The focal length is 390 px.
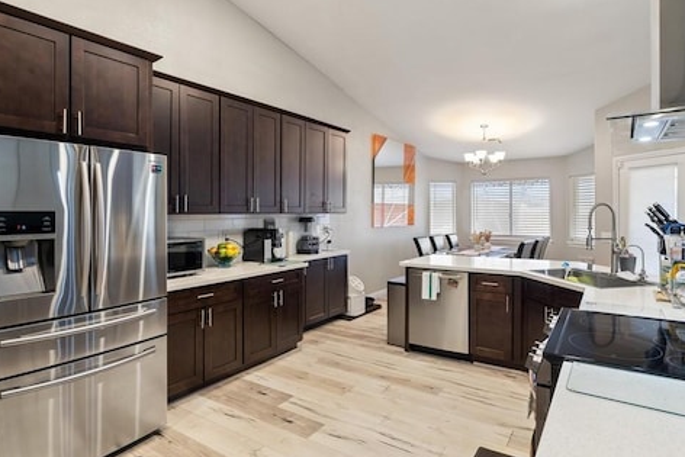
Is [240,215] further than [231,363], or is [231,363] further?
[240,215]

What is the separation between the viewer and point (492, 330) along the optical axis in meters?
3.35

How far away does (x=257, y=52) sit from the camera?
4.18 metres

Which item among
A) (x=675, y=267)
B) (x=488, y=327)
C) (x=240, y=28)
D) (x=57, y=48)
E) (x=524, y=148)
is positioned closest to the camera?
(x=675, y=267)

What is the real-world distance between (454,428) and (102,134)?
274cm

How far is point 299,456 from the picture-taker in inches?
88.9

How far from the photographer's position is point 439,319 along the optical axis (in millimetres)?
3594

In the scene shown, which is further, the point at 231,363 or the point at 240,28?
the point at 240,28

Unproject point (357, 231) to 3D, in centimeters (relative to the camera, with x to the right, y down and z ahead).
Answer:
(24, 3, 565)

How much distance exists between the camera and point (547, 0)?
3.17m

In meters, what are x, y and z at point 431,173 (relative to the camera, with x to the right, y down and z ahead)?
(1.83, -1.13, 7.78)

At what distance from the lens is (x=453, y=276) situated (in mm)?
3473

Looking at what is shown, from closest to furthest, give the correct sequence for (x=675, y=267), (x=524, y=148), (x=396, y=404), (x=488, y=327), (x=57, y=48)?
(x=675, y=267)
(x=57, y=48)
(x=396, y=404)
(x=488, y=327)
(x=524, y=148)

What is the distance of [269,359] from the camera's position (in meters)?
3.61

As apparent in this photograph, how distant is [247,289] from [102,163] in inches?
59.6

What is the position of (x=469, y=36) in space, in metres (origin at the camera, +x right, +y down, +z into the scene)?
(1.28, -1.93, 3.77)

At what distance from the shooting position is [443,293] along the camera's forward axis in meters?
3.54

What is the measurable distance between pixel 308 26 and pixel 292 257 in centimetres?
250

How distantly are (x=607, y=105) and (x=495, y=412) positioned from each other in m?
4.43

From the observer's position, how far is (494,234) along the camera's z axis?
794 centimetres

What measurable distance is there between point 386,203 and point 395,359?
318cm

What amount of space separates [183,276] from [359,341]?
1913 millimetres

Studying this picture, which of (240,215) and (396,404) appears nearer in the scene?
(396,404)
